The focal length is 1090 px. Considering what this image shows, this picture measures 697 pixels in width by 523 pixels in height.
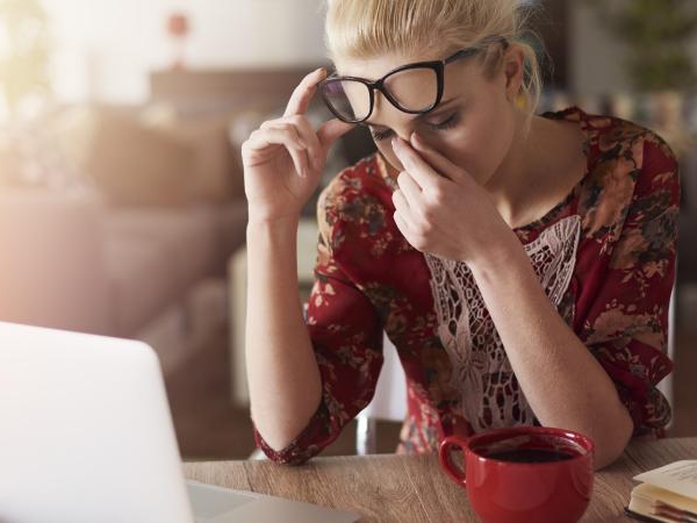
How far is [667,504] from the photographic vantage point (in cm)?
85

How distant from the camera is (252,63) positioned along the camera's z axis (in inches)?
283

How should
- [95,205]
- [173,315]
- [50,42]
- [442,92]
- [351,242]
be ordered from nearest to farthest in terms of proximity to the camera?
[442,92], [351,242], [95,205], [173,315], [50,42]

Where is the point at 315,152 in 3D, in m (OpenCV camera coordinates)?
(-0.03, -0.11, 1.14)

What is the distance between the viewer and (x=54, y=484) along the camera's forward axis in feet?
2.65

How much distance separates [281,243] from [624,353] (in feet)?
1.23

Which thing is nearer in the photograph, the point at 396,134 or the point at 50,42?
the point at 396,134

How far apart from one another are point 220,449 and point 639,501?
7.04ft

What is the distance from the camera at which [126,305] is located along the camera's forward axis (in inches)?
130

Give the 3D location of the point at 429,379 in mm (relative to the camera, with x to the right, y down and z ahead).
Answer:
(97, 142, 1317)

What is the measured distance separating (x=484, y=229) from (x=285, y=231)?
0.76 feet

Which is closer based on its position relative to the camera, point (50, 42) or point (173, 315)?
point (173, 315)

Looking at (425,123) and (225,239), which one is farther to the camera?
(225,239)

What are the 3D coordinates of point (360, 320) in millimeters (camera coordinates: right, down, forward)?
(14, 67, 1254)

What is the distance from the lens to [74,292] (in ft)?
9.46

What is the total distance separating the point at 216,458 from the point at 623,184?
6.06ft

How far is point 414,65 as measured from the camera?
1053 millimetres

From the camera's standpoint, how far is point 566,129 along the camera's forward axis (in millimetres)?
1290

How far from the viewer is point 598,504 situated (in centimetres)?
92

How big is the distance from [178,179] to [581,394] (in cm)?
379

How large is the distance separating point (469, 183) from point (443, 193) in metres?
0.04

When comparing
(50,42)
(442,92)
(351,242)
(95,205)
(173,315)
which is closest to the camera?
(442,92)

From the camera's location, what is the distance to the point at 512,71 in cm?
120
